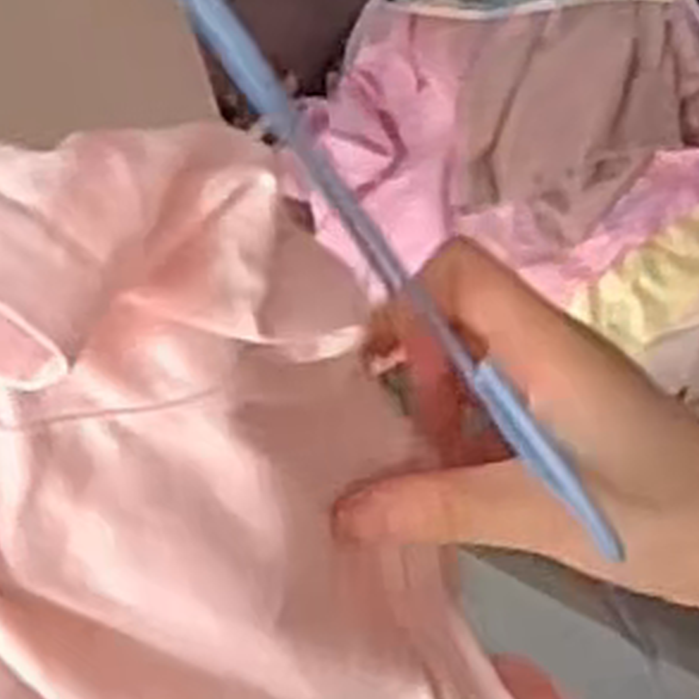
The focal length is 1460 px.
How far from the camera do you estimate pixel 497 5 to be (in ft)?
3.58

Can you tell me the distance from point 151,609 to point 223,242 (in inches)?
3.83

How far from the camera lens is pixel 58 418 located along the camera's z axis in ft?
1.08

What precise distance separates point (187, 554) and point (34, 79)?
429 millimetres

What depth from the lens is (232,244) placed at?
0.32 metres

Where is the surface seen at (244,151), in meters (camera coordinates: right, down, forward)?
(-0.022, -0.042, 0.323)

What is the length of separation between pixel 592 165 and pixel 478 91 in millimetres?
116

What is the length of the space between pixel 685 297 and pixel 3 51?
1.692 ft

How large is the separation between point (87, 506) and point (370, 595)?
0.332ft

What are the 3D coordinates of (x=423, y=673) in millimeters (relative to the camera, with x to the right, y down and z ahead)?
(21, 95, 422)

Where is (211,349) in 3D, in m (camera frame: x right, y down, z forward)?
(-0.030, 0.000, 0.330)

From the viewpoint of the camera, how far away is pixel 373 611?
410 mm

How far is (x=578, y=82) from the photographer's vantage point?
103.9cm

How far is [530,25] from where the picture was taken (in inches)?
42.13

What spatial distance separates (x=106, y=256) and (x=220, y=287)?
0.03m

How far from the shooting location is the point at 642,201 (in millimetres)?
1016

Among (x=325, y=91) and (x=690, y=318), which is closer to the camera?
(x=690, y=318)

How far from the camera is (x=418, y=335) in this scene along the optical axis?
41.5 cm

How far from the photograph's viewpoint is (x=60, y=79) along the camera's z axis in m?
0.74
